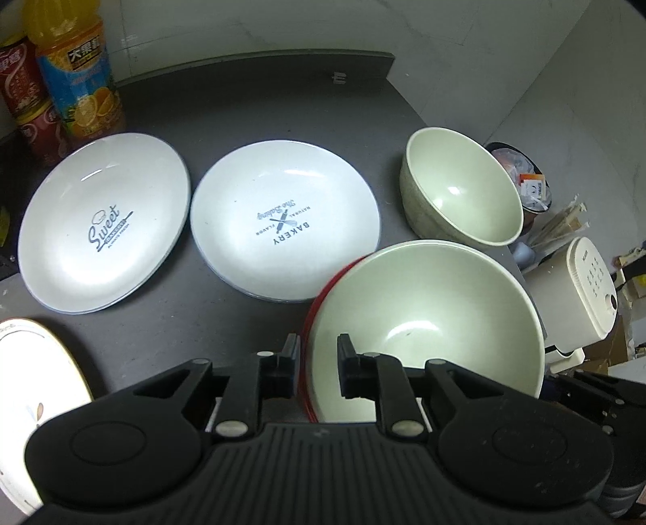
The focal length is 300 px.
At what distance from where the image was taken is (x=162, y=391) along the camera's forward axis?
0.248ft

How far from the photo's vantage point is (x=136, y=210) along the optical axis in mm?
257

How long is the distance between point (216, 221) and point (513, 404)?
0.258 m

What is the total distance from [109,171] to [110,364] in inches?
7.89

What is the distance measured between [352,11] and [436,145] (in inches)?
9.76

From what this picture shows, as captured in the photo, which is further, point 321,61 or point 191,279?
point 321,61

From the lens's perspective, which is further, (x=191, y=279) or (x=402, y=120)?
(x=402, y=120)

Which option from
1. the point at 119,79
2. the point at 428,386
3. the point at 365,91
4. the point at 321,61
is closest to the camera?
the point at 428,386

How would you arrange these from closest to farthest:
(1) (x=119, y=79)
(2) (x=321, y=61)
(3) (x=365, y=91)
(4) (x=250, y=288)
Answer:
(4) (x=250, y=288)
(1) (x=119, y=79)
(2) (x=321, y=61)
(3) (x=365, y=91)

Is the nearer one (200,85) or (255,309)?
(255,309)

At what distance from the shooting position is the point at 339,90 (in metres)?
0.399

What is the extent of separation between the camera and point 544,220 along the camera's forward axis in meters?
0.656

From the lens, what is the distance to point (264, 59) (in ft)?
1.115

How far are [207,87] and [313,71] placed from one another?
161mm

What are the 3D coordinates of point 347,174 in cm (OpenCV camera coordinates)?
(2.5, -9.5, 29.4)

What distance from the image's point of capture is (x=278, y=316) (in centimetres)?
25.3

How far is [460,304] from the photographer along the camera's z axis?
0.656 ft

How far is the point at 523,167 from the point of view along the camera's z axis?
24.28 inches

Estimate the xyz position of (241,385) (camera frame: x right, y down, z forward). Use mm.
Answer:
(-23, 33, 78)

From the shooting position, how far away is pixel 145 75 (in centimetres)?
28.3

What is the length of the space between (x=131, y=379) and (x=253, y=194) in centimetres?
20.8

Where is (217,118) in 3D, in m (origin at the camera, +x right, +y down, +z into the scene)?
(-0.132, -0.189, 0.328)

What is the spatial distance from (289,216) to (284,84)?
0.239 metres
